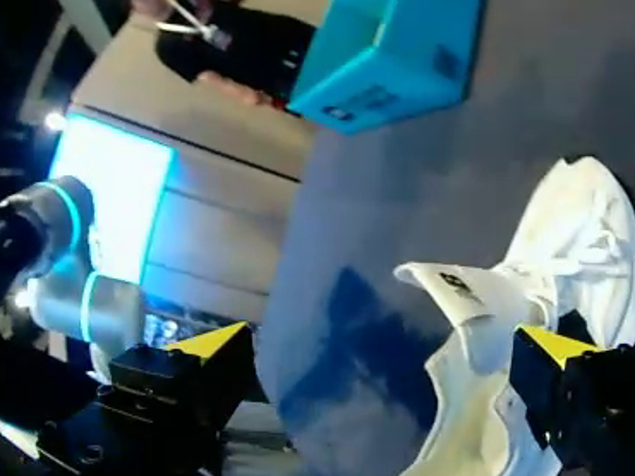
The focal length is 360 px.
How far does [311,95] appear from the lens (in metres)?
0.586

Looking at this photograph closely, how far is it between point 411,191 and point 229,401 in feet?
1.443

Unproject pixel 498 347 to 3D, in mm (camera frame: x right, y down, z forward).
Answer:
(83, 55, 151)

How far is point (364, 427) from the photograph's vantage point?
45.7cm

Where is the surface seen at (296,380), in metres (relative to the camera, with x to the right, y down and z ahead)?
(-0.052, 0.293, 0.708)

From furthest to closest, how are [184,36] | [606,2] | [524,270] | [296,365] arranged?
[184,36] → [296,365] → [606,2] → [524,270]

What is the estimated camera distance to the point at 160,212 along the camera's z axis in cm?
180.1

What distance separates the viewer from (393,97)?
48.3 cm

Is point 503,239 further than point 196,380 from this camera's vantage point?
Yes

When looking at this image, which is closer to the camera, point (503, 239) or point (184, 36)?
point (503, 239)

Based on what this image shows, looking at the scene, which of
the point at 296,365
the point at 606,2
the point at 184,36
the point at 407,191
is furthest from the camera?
the point at 184,36

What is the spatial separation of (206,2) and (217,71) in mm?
371

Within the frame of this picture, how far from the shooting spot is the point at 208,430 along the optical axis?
82 millimetres

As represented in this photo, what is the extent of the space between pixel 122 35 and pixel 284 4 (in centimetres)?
105.8

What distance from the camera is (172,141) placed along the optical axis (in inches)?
69.82

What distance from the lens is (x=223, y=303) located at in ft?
6.914

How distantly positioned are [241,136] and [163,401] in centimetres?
198.0

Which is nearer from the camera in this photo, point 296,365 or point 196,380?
point 196,380

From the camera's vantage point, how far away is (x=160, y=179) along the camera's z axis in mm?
1736

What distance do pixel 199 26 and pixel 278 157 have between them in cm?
85.2

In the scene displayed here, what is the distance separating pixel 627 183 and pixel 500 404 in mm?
200

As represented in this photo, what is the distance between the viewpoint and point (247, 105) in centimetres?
192.7

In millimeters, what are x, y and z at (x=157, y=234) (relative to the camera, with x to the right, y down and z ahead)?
(-877, 0, 1834)
